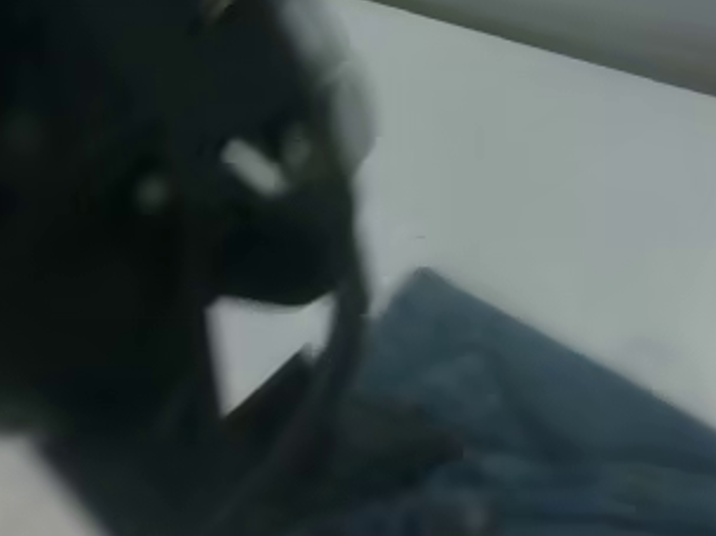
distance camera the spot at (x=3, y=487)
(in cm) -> 63.4 cm
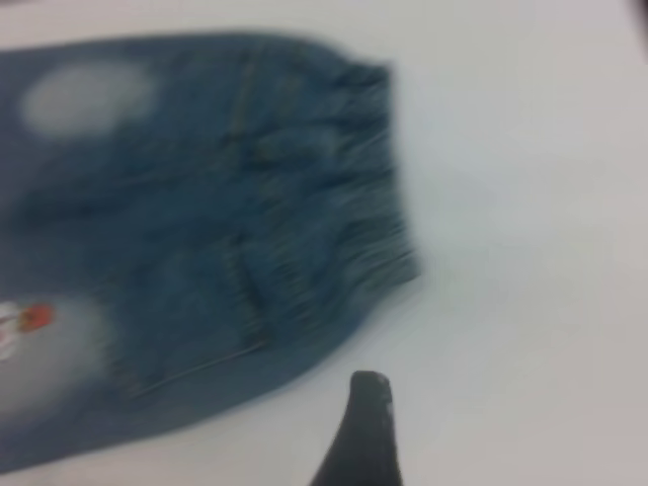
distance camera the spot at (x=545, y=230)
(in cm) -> 46.3 cm
